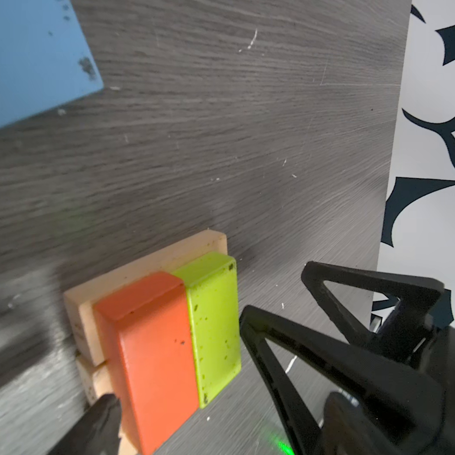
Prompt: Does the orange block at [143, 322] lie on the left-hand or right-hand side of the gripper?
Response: left

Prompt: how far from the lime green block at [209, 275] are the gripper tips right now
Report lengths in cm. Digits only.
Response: 4.5

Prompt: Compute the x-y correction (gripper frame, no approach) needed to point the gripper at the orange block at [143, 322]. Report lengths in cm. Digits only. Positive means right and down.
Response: -2.4, -2.3

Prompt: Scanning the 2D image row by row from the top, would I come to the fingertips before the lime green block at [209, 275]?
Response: no

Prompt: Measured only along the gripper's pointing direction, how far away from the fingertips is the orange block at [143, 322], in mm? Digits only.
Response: 14

